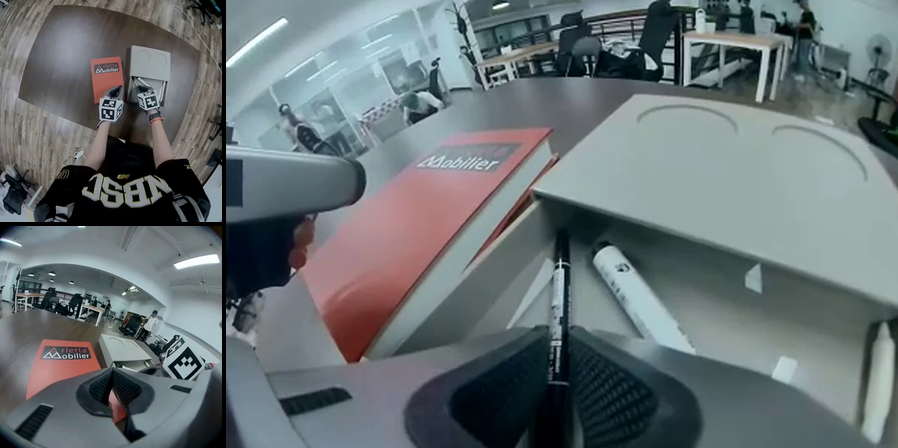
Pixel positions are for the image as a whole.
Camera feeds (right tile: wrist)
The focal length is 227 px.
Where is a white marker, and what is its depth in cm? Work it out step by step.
Position in the image: (636, 295)
Edge pixels: (624, 315), (654, 291)
Span in pixels = √((654 - 624)² + (315 - 291)²) = 38 px
Actual span ≈ 1.8 cm
Depth = focal length × actual span / span in pixels = 227 × 1.8 / 38 = 10.8 cm
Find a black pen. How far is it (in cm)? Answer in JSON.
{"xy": [555, 334], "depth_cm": 10.6}
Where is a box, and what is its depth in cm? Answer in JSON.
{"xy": [752, 193], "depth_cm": 9.4}
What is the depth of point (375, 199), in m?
0.204
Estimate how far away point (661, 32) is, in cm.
154.2
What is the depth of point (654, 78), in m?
1.743
